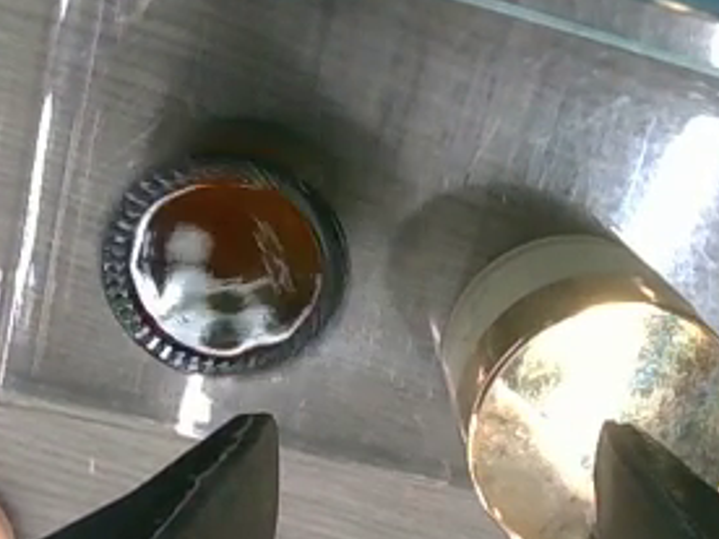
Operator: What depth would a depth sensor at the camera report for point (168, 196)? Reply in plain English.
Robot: I'd estimate 192 mm.
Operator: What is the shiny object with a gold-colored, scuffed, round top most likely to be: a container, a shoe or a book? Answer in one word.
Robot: Container
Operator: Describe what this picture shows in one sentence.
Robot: Seen from above, a round amber-brown glass object with a ridged dark rim and a cylinder with a shiny gold top sit in a clear plastic bin, with two dark gripper fingers at the bottom edge.
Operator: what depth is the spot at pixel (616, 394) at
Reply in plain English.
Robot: Roughly 164 mm from the viewpoint.
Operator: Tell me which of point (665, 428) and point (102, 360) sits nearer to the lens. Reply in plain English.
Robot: Point (665, 428) is the nearer one.
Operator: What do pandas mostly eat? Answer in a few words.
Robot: Mostly bamboo
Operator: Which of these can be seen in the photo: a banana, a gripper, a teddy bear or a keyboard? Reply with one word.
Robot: Gripper
